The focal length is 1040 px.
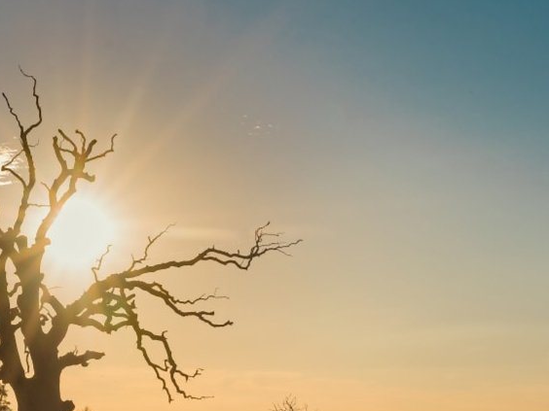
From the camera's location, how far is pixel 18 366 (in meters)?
34.5

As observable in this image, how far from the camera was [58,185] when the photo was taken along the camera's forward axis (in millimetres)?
35822

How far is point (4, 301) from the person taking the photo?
34721 mm

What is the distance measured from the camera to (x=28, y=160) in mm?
35073

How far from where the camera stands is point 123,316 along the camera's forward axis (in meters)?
36.9

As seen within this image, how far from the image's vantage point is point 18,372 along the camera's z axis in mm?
34529

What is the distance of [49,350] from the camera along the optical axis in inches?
1378
